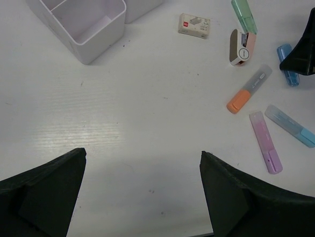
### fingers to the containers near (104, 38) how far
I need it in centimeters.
24.1 centimeters

